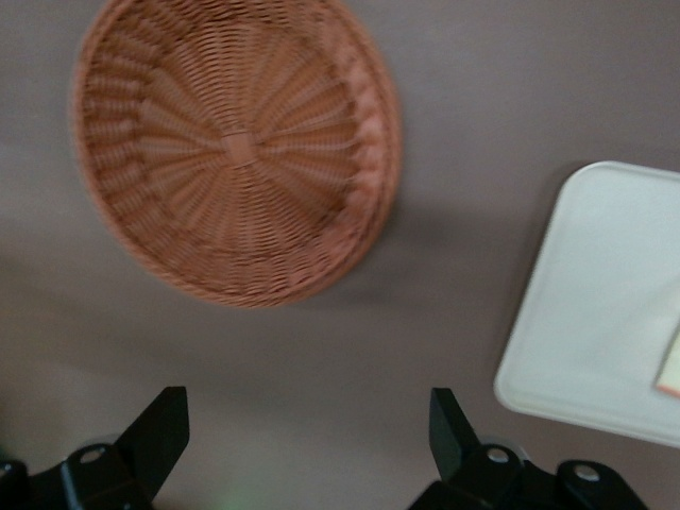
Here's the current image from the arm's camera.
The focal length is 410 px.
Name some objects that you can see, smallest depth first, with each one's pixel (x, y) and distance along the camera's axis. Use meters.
brown wicker basket: [245, 152], 0.399 m
white plastic tray: [597, 322], 0.407 m

